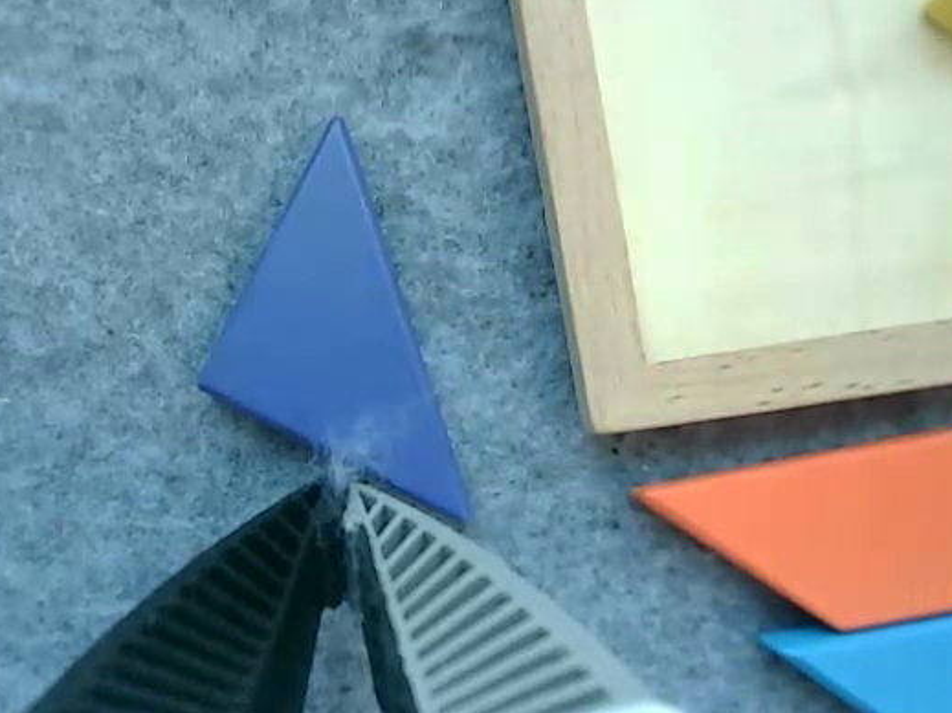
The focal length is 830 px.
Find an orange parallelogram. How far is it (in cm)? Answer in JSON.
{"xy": [859, 532], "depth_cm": 11.3}
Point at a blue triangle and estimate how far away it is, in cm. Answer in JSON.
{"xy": [318, 356], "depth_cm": 12.2}
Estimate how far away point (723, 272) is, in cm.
12.4
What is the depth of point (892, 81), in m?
0.125
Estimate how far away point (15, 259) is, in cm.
13.4
